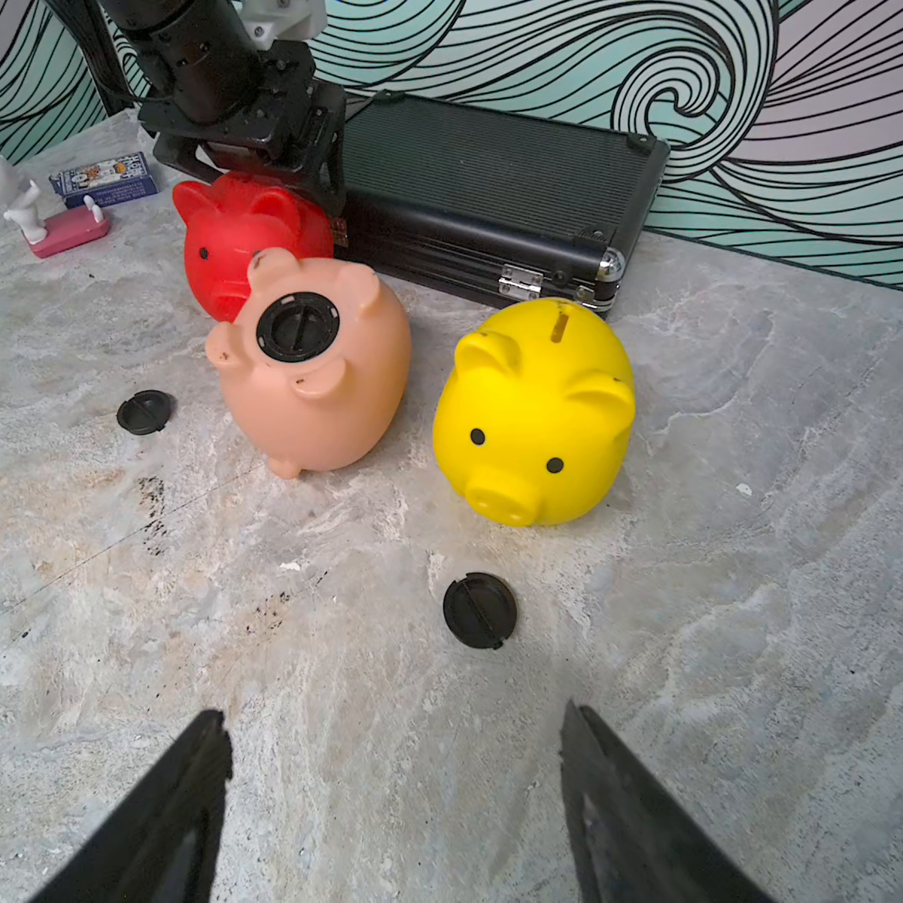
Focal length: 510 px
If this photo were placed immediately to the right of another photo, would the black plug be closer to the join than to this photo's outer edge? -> yes
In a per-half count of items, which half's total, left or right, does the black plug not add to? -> right
